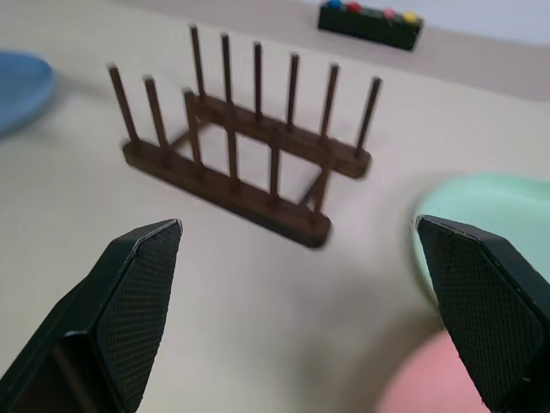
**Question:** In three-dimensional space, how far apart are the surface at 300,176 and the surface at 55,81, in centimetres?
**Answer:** 30.6

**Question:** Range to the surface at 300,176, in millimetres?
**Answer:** 330

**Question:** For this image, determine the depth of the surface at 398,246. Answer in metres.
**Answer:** 0.280

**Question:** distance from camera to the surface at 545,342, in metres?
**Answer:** 0.056

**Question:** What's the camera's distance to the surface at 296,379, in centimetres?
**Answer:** 20.8

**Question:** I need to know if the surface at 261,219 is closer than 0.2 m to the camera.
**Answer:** Nope.

